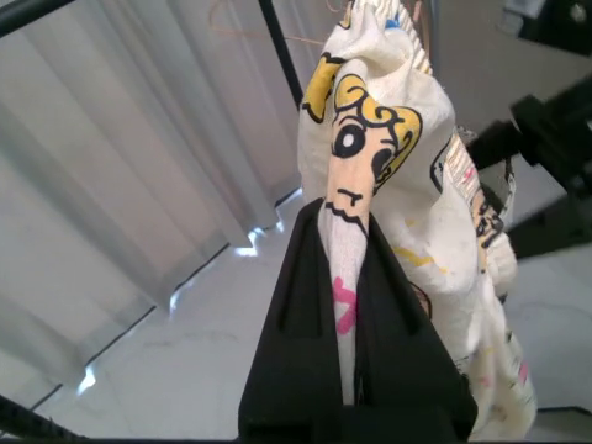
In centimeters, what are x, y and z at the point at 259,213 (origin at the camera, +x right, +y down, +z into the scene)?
(-14.9, -3.2, 166.5)

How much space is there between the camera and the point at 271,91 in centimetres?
150.0

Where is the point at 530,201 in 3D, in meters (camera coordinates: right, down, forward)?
(0.844, -0.073, 1.428)

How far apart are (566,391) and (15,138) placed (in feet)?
5.070

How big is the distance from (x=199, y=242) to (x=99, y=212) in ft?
1.338

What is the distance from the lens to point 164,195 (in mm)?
1390

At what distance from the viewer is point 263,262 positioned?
5.299 feet

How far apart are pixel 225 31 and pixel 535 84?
111.2 centimetres

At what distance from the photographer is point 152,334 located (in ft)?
4.994

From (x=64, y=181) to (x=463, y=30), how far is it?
1503 mm

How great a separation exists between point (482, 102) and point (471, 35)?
27.1 cm

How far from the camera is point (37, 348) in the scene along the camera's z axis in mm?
1302

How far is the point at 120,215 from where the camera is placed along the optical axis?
4.321 ft

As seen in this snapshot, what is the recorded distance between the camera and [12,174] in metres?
1.072

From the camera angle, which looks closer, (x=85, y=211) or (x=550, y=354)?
(x=550, y=354)

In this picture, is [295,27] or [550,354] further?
[295,27]

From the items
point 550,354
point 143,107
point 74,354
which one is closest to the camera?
point 550,354

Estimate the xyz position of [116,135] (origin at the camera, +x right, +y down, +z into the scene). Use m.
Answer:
(-0.539, -0.261, 1.208)

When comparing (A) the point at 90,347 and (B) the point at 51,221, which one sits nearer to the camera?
(B) the point at 51,221

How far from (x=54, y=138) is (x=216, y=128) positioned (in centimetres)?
49.7

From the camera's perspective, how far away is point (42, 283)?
1241 mm

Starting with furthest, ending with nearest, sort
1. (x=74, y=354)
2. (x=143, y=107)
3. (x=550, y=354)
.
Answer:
(x=74, y=354), (x=143, y=107), (x=550, y=354)

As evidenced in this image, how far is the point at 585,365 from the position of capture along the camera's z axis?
1006mm
